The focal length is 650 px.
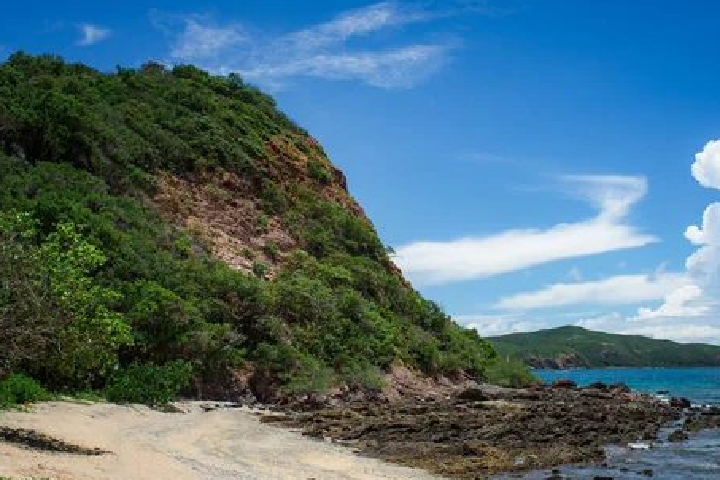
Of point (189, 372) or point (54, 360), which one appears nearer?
point (54, 360)

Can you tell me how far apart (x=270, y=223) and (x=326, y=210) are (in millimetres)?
7113

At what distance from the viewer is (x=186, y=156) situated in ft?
172

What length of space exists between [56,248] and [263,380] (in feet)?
64.4

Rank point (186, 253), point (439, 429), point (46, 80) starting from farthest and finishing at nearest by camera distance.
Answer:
point (46, 80), point (186, 253), point (439, 429)

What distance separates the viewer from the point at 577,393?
4700 cm

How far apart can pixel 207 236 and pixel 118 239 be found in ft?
37.8

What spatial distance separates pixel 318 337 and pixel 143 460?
80.4 ft

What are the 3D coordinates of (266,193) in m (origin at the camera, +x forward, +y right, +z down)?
(55.97, -7.91, -3.97)

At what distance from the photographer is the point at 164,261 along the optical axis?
37.0 m

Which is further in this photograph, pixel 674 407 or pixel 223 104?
pixel 223 104

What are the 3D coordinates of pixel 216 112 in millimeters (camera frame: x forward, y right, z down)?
(60937, -13070, -11739)

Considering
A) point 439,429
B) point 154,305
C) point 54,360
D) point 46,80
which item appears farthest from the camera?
point 46,80

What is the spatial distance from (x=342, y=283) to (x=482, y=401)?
55.9 ft

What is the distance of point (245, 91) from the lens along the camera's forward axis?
234 feet

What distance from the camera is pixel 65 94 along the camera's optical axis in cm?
4919

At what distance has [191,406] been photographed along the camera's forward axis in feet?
99.6

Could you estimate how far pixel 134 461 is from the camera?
16.0 meters

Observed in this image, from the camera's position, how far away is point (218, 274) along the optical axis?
128 ft

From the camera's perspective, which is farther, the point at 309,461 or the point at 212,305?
the point at 212,305

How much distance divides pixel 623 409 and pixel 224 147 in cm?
3689

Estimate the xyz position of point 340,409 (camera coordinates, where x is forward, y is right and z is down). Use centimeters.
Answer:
(3248, -93, 846)

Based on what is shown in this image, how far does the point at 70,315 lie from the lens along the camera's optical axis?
54.3ft
